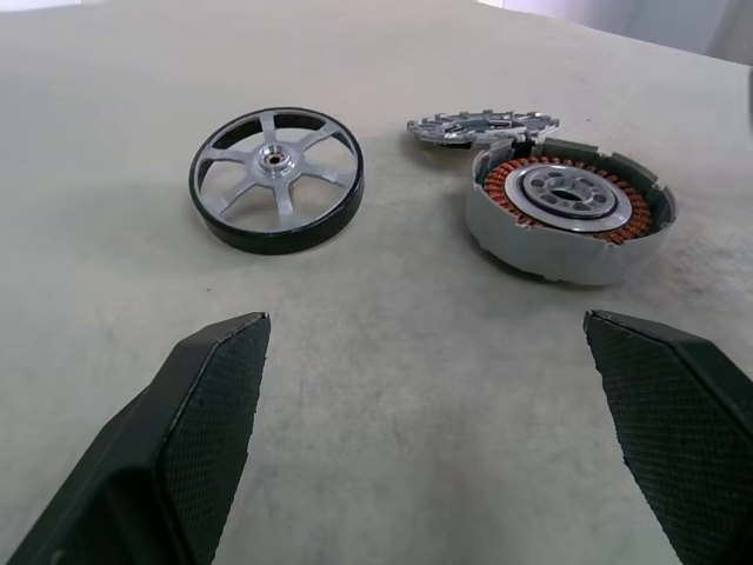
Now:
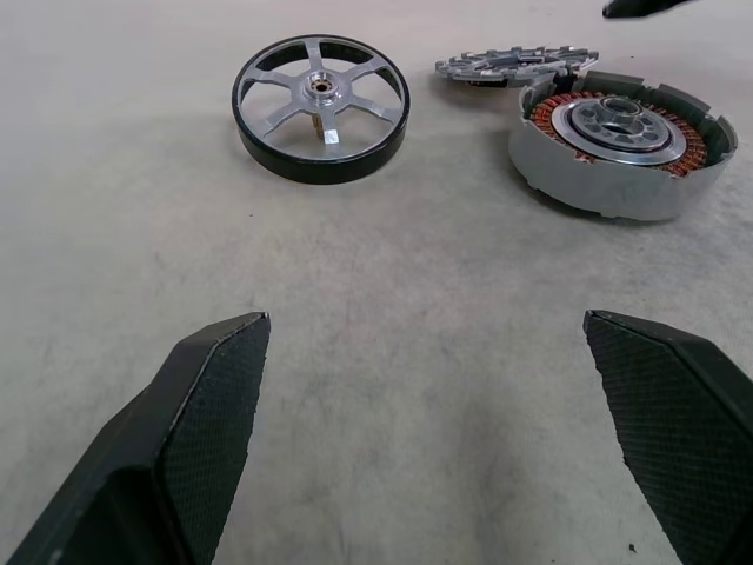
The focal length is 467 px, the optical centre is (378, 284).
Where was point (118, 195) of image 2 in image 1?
[72, 271]
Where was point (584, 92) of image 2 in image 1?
[542, 157]
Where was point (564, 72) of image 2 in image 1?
[522, 138]
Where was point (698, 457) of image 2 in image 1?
on the gripper
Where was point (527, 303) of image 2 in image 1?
[483, 376]
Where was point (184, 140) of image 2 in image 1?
[144, 211]
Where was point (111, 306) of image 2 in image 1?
[56, 392]
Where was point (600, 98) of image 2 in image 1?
[555, 164]
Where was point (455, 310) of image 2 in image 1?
[410, 386]
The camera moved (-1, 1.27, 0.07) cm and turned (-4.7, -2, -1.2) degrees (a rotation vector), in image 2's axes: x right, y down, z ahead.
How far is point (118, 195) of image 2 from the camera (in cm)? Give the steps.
Match in image 1: (72, 271)
Lens distortion: small
Without the rotation = (72, 271) rotated by (4.7, 2, 1.2) degrees = (94, 227)
Disparity in y = 227 − 195 = 32 px
Pixels from centre = 227 − 284 = -57 px
Depth = (focal length × move down − pixels from centre × move ahead) ÷ disparity = (467 × 1.27 − (-57) × 0.07) ÷ 32 = (593.09 − (-3.99)) ÷ 32 = 597.08 ÷ 32 = 18.7 cm
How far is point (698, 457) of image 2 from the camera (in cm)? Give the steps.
Match in image 1: it moves with the camera, so can't triangulate
Depth by eye ≈ 6.6 cm
